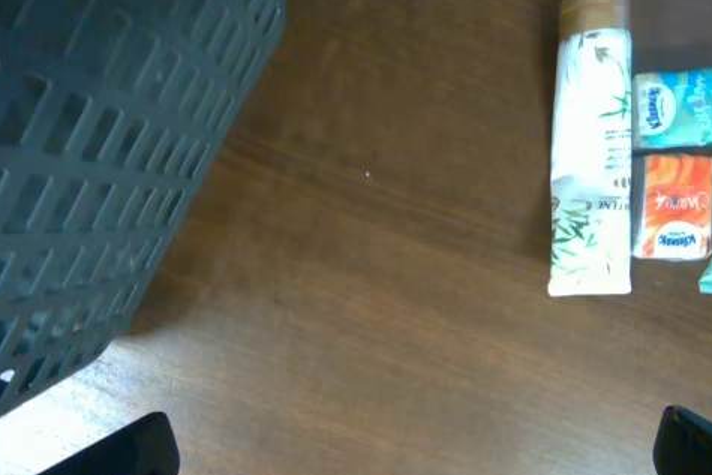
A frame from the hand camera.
Prompt: Please give the horizontal and the vertical move that line up the jaws with the dark grey slatted plastic basket at (96, 83).
(1) right by 13.3 cm; up by 5.2 cm
(2) left by 13.3 cm; down by 5.2 cm
(3) right by 13.3 cm; down by 5.2 cm
(4) left by 13.3 cm; up by 5.2 cm
Response: (4)

Prompt: What distance is the dark grey slatted plastic basket at (96, 83) from the camera at?
(1) 11.0 cm
(2) 19.8 cm
(3) 35.6 cm
Response: (2)

